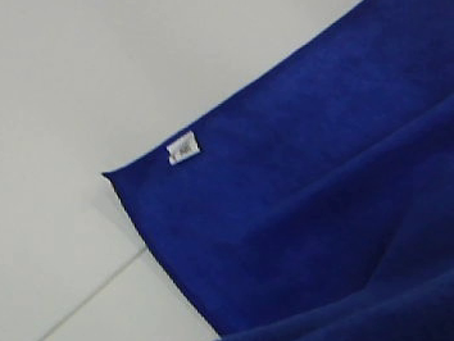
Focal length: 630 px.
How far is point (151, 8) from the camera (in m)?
0.59
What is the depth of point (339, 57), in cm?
50.8
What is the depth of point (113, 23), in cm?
59.8
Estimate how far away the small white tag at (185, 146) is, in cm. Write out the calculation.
True size: about 2.7 cm
Edge pixels: (168, 156), (196, 140)
Size in pixels = sqrt((196 - 168)^2 + (156 - 140)^2) = 32 px
Distance from the camera = focal length * true size / size in pixels = 630 * 2.7 / 32 = 53.2 cm
